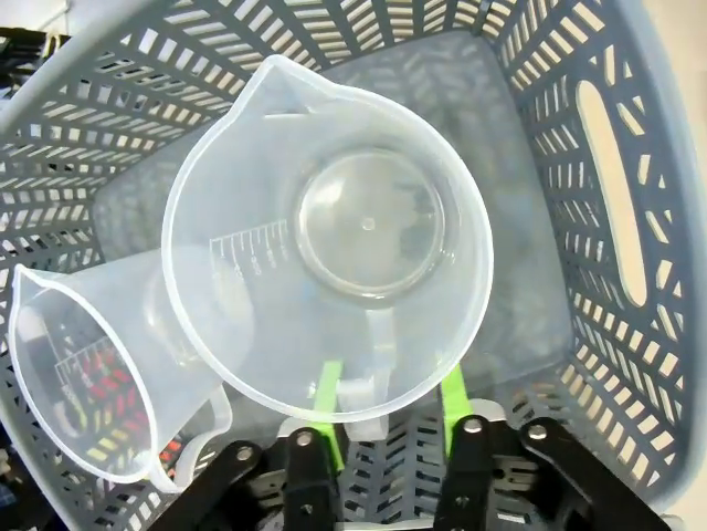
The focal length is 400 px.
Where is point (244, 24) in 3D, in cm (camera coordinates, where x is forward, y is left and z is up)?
(12.8, 4.2, 9.4)

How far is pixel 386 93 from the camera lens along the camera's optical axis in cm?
19.9

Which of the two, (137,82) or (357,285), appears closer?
(137,82)

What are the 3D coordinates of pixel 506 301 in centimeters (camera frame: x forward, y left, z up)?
(21.2, -8.4, -1.6)

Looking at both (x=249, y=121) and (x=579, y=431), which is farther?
(x=579, y=431)

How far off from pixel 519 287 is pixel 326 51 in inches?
6.30

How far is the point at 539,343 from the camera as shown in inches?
8.42

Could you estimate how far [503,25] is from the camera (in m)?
0.156

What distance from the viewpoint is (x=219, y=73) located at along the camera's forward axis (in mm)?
161

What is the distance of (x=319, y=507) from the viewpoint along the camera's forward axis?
0.081 metres

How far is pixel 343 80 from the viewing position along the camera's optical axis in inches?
7.86

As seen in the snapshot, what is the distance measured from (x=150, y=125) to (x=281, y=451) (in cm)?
17.5

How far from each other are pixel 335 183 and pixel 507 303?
0.375ft

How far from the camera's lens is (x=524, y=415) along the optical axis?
18.1cm

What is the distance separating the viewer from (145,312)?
0.473ft

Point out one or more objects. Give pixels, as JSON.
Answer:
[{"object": "clear handled measuring beaker", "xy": [365, 221]}]

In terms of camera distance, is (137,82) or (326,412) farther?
(137,82)

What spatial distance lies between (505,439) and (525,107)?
0.157m
